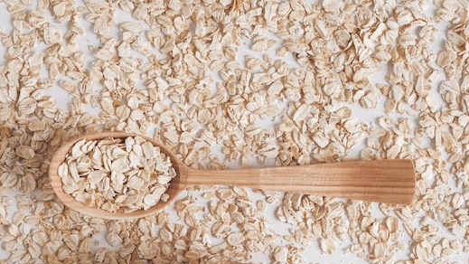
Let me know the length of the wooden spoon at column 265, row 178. around 16.8 cm
